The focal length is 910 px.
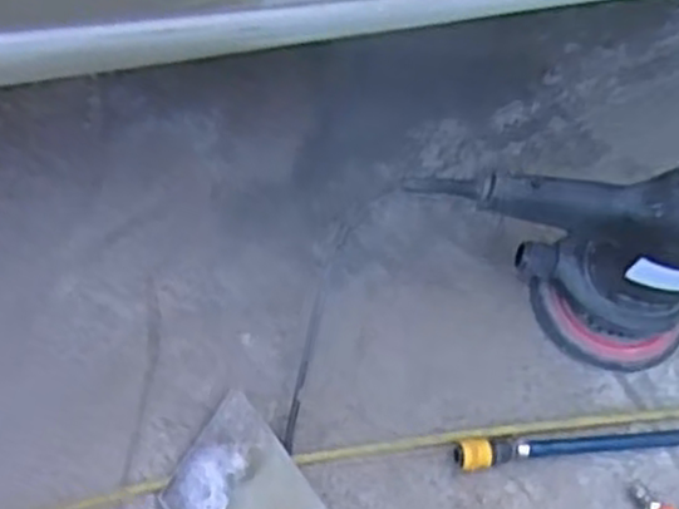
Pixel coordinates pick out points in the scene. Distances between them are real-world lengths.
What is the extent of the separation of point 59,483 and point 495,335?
408 millimetres

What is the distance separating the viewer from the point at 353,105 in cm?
94.5

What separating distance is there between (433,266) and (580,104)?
27.3 cm

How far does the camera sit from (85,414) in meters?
0.736

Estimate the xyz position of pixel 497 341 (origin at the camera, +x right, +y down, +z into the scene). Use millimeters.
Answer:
(140, 81, 846)

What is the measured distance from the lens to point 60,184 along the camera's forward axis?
2.767 ft

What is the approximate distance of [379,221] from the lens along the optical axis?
2.889ft

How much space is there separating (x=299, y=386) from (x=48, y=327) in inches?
8.92

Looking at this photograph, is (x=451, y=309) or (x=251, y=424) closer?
(x=251, y=424)

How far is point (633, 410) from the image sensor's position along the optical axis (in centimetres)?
84.5

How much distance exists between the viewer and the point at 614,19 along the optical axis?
1.055 m

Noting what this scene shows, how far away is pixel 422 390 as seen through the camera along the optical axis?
0.814 metres

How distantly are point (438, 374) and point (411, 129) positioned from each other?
258 millimetres

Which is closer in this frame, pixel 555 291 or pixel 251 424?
pixel 251 424

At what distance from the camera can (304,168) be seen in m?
0.900

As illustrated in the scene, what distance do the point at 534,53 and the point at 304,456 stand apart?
0.513 metres

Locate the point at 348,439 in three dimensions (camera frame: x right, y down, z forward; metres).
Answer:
(0.008, 0.160, 0.779)

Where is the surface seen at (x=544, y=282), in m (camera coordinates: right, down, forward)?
(0.181, 0.029, 0.862)

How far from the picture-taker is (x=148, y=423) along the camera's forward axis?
744 millimetres

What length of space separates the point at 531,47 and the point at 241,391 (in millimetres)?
496
